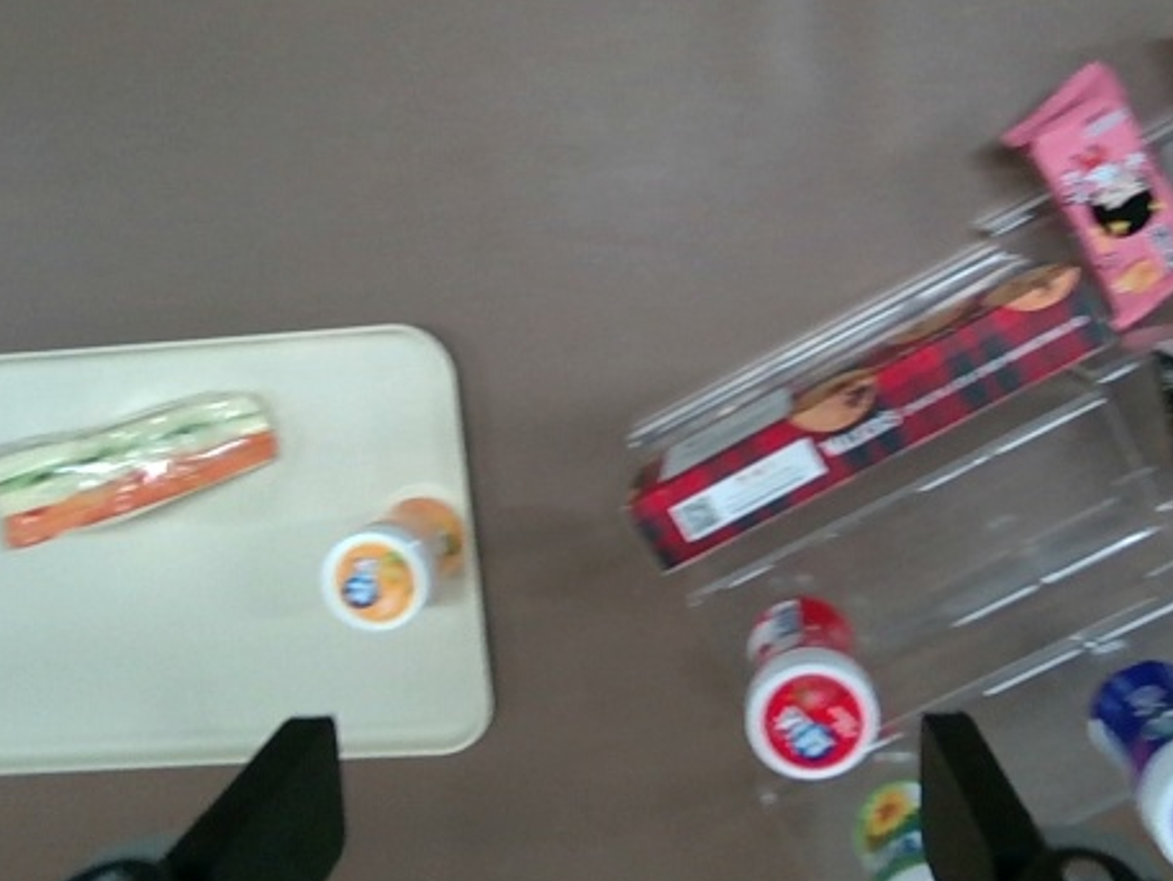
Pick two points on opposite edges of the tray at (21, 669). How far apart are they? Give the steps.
Real size ~ 27.0 cm
Opposite edges: (159, 342), (191, 765)
Apparent size = sqrt((191 - 159)**2 + (765 - 342)**2) = 424 px
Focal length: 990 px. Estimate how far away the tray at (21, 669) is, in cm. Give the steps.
Distance = focal length * real size / apparent size = 990 * 27.0 / 424 = 63.0 cm
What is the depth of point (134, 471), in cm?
53.8
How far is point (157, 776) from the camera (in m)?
0.628
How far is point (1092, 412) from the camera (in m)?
0.562
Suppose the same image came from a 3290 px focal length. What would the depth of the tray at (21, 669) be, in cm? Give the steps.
Distance = focal length * real size / apparent size = 3290 * 27.0 / 424 = 209.5 cm
